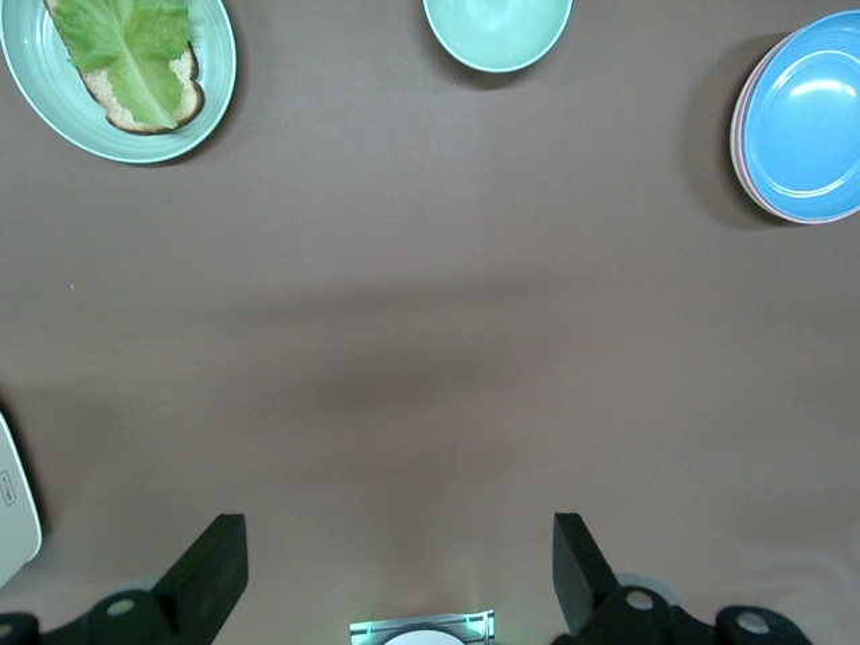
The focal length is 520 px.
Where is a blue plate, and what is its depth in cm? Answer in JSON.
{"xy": [808, 118], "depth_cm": 54.7}
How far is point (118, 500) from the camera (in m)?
0.608
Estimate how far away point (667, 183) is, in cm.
56.3
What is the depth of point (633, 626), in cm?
9.6
